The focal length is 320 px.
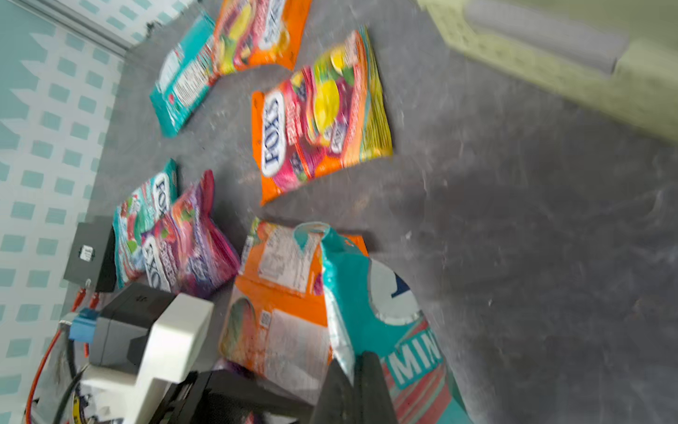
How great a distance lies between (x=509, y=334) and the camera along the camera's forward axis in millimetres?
197

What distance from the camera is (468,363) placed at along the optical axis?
0.21m

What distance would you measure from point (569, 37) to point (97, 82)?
0.94 meters

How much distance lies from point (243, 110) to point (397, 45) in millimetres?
223

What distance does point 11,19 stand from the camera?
64.4cm

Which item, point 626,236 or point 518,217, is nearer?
point 626,236

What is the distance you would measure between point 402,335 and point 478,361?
5.18 inches

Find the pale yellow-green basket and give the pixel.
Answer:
(639,90)

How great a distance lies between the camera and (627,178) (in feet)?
0.58

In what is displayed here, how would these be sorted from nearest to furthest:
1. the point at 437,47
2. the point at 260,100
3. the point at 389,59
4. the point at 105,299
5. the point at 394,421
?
the point at 394,421
the point at 437,47
the point at 389,59
the point at 260,100
the point at 105,299

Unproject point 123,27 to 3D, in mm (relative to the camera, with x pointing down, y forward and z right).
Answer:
(-393, 732, -492)

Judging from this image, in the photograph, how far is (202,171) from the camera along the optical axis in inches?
17.65

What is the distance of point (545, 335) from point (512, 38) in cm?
15.9

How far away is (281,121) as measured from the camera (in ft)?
1.12

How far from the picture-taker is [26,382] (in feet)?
2.11

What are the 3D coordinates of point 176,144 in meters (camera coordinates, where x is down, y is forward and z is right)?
(-0.099, 0.507, -0.255)

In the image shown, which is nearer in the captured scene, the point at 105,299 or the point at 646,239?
the point at 646,239

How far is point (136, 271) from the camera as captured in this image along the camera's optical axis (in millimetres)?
473

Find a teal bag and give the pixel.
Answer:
[399, 320]
